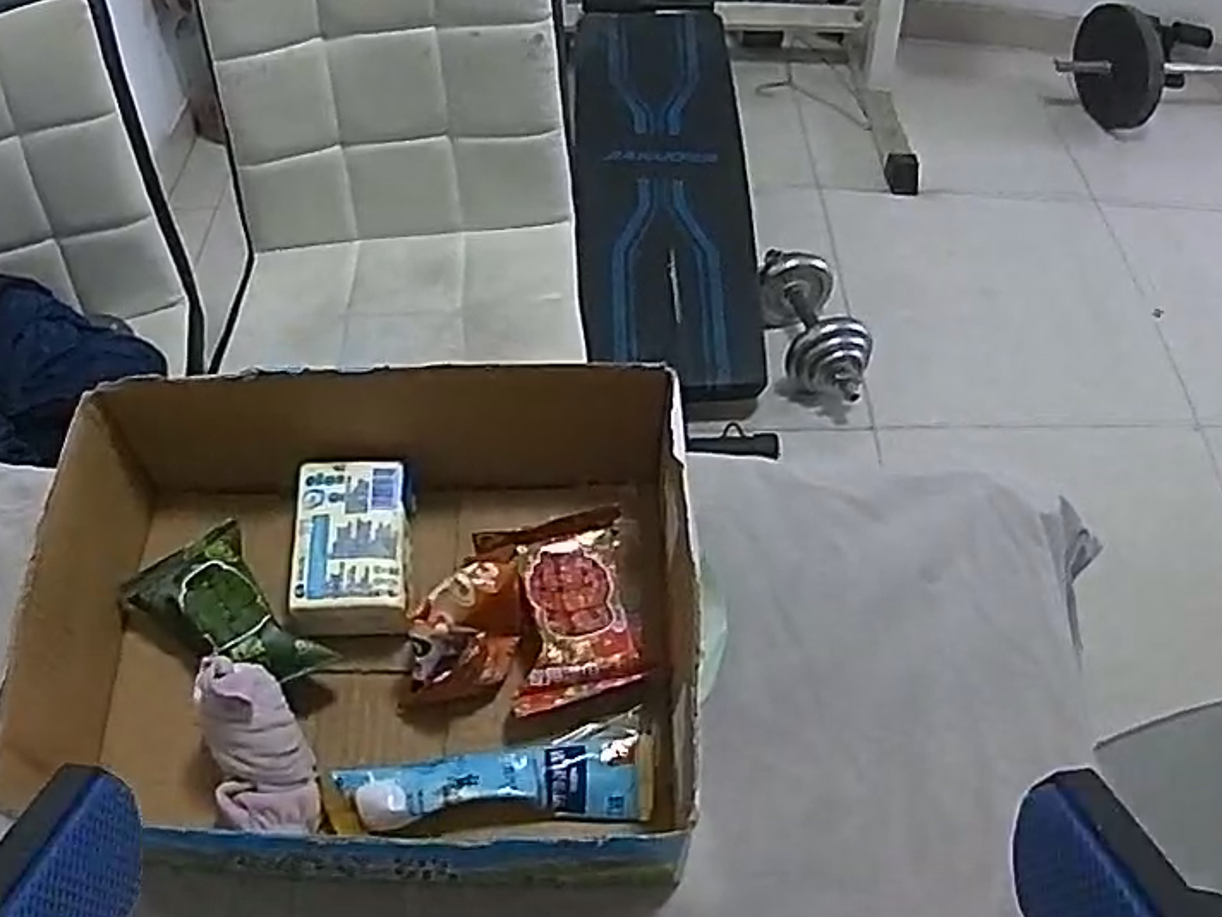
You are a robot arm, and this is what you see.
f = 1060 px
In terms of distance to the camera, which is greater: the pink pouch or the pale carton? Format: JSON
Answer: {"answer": "pale carton"}
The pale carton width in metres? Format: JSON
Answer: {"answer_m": 0.067}
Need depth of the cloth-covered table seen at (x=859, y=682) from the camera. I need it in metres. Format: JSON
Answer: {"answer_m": 0.565}
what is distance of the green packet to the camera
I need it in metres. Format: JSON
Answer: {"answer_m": 0.557}
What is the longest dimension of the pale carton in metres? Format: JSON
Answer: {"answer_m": 0.100}
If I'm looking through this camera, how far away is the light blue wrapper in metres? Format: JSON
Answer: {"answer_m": 0.508}
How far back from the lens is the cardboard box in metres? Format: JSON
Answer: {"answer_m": 0.514}
